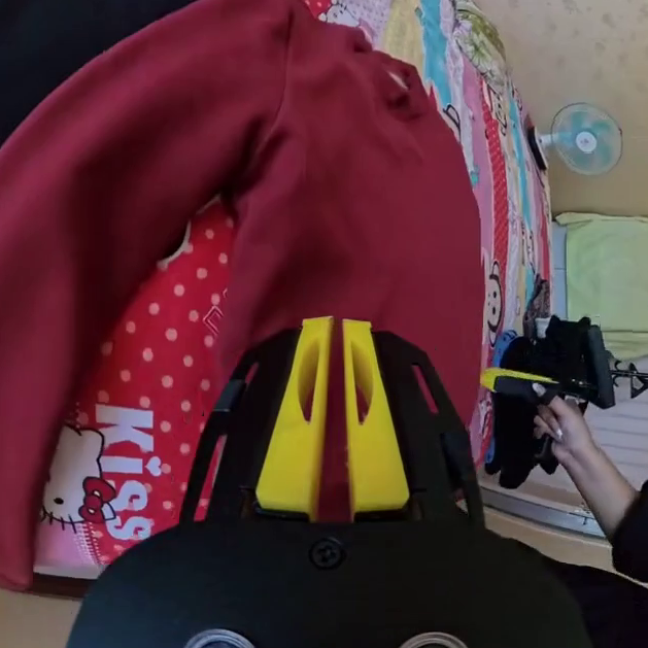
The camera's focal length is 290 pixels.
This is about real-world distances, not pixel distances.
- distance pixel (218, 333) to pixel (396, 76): 0.515 m
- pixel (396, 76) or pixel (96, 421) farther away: pixel (396, 76)
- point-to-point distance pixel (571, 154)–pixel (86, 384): 2.114 m
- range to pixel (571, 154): 1.117 m
